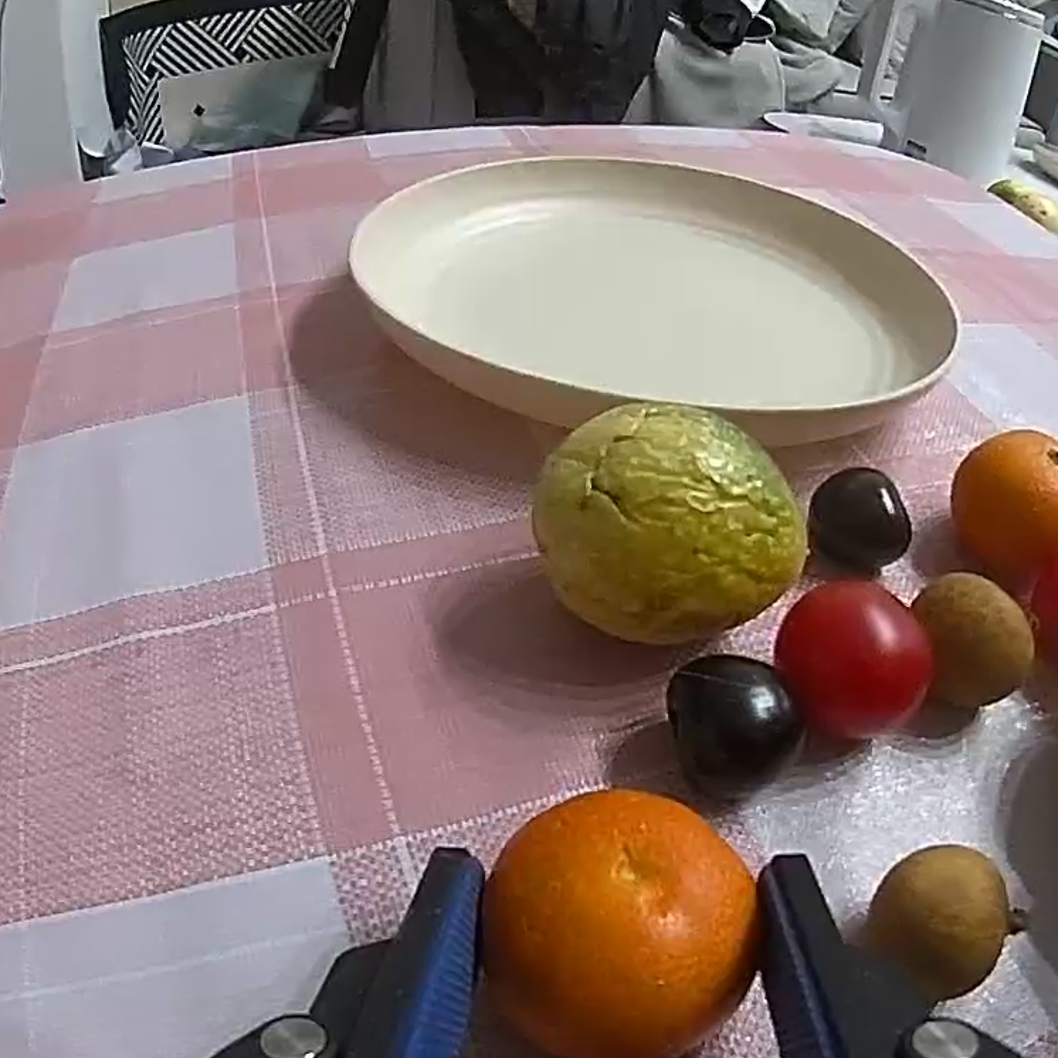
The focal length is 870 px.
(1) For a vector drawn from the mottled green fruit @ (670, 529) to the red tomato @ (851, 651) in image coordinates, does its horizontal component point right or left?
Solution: right
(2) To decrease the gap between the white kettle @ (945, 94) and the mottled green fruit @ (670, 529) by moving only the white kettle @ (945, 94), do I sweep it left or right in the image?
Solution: left
